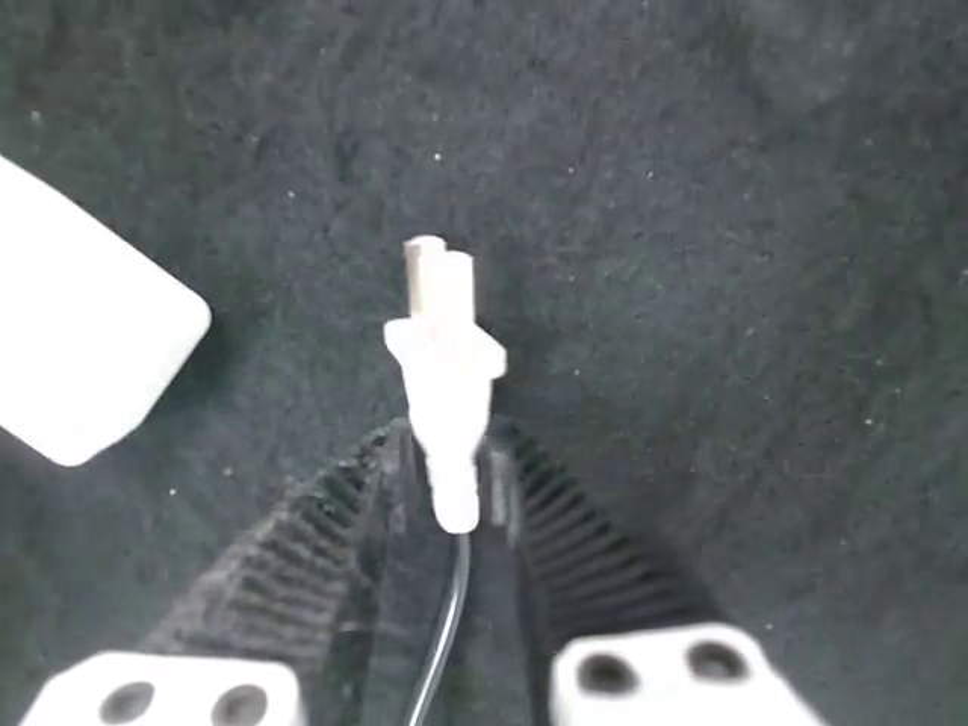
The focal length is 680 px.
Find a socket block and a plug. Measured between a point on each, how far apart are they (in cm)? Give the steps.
Socket block: at (76, 348), depth ≈ 10.0 cm
Plug: at (443, 380), depth ≈ 11.3 cm
Offset across the image ≈ 5.3 cm
Depth offset = 11.3 - 10.0 = 1.3 cm
Straight-line distance = sqrt(offset across the image^2 + depth offset^2) = sqrt(5.3^2 + 1.3^2) = 5.5 cm
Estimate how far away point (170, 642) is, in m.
0.080
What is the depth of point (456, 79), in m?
0.112
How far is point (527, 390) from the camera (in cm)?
12.7
